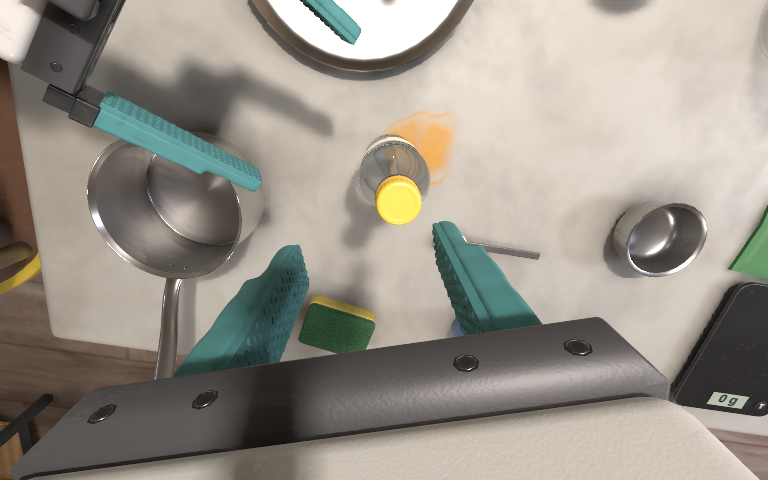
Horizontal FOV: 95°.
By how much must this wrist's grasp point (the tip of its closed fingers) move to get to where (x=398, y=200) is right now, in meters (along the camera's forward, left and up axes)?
(0.049, -0.017, 0.034)

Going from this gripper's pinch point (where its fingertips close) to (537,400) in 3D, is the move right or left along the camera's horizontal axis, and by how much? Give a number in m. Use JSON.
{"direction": "right", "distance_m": 0.032}

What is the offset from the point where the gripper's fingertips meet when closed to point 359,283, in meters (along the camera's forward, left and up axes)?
(0.311, 0.027, -0.053)

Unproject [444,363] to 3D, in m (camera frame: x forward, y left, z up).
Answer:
(0.067, -0.011, -0.023)

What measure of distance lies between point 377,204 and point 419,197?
28mm

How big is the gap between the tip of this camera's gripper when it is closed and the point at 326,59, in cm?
29.2

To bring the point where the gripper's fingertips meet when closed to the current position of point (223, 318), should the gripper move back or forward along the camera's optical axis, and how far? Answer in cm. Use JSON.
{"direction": "back", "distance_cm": 6.6}

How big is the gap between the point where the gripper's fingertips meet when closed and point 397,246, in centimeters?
29.4

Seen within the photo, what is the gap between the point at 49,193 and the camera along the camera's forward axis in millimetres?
447

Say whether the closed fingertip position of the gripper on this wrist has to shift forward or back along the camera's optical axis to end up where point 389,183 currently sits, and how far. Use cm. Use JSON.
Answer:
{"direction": "forward", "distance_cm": 4.6}

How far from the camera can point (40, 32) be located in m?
0.161

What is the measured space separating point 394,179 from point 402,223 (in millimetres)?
30

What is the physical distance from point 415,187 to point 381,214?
29mm

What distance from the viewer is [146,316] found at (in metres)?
0.511

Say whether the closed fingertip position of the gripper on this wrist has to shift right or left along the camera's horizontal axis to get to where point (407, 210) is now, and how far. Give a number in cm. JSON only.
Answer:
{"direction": "right", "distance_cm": 2.3}

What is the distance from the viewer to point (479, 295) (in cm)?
10.7

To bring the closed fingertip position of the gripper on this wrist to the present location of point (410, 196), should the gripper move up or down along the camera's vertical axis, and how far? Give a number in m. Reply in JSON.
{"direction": "up", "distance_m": 0.036}

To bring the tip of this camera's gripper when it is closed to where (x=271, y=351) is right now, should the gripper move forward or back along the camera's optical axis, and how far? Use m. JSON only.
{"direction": "back", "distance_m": 0.059}

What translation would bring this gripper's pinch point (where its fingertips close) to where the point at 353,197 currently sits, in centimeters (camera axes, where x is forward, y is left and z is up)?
(26.8, 3.1, 6.2)

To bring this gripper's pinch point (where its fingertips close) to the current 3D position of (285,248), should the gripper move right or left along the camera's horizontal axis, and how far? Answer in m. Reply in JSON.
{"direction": "left", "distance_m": 0.042}
